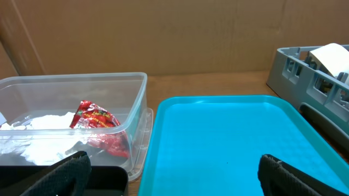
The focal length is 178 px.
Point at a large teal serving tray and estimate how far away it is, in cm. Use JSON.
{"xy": [229, 131], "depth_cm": 35.3}
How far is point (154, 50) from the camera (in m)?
0.578
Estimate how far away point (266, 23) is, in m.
0.537
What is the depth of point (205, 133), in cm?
35.0
